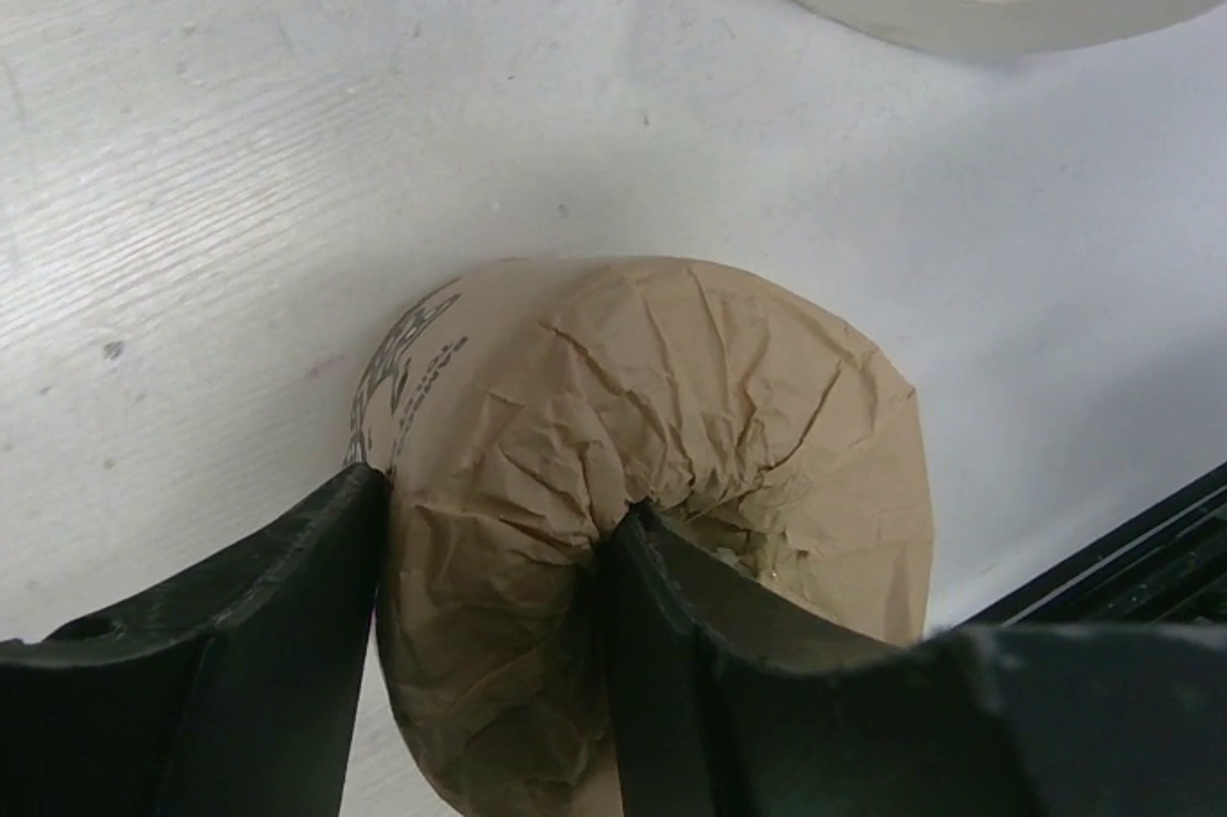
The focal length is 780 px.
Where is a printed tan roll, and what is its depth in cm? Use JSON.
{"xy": [580, 388], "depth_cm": 11.5}
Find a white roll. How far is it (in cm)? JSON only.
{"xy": [939, 4], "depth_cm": 21.8}
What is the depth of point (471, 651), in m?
0.12
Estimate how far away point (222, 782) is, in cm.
6.8
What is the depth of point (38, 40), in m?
0.19
